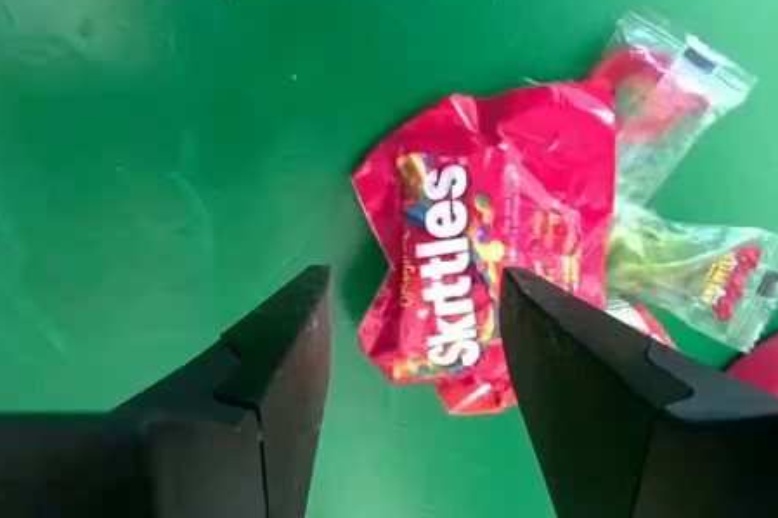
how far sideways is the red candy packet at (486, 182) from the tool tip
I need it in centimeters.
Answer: My estimate is 1.6 cm to the right.
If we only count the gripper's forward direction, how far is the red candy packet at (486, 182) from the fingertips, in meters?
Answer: Estimated 0.038 m.
